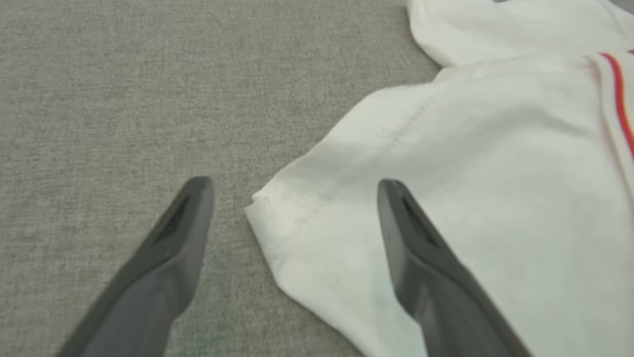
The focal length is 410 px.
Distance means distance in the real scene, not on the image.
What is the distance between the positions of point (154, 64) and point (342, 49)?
0.275ft

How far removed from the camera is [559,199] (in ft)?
0.41

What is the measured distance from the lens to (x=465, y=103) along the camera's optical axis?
132 millimetres

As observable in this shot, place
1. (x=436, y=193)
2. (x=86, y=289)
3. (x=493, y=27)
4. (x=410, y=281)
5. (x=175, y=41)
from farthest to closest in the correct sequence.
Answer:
1. (x=493, y=27)
2. (x=175, y=41)
3. (x=436, y=193)
4. (x=86, y=289)
5. (x=410, y=281)

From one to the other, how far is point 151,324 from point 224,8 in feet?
0.56

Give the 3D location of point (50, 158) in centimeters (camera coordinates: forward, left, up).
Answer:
(13.4, 9.2, 0.7)

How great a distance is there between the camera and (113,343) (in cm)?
6.3

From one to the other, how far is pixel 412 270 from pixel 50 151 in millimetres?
126

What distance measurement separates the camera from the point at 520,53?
19.9cm

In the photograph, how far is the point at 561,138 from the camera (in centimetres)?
13.3

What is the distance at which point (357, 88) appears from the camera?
17.4 cm

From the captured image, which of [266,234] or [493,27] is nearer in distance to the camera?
[266,234]

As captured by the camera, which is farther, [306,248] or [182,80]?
[182,80]

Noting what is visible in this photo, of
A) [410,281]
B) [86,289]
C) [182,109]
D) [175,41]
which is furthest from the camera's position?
[175,41]

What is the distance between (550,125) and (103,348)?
137mm

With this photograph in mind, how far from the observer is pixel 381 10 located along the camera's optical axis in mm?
214

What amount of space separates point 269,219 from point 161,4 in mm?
137

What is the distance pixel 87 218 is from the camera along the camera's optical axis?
0.405 ft

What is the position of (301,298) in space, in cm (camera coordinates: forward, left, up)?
(11.8, 0.5, -3.4)

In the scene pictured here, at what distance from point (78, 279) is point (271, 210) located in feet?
0.19

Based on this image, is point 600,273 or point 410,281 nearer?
point 410,281

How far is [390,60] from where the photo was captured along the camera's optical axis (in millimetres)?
188

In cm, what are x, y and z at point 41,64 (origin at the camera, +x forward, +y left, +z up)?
(16.0, 11.5, 4.8)
